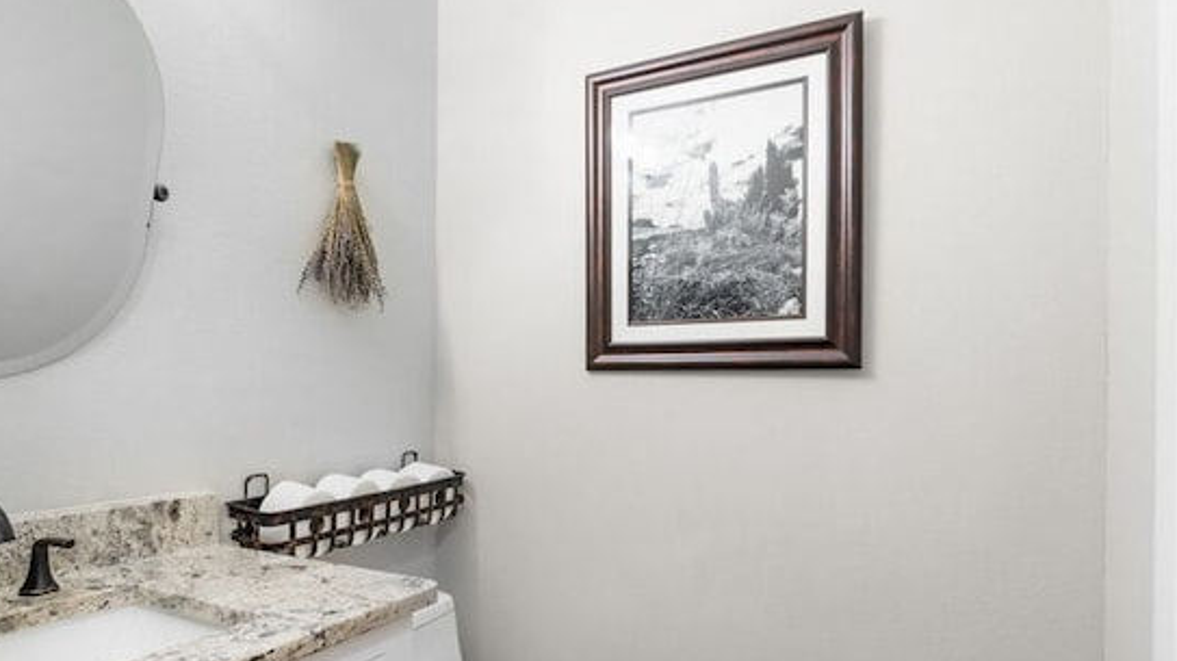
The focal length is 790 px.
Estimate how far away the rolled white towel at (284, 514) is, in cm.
159.3
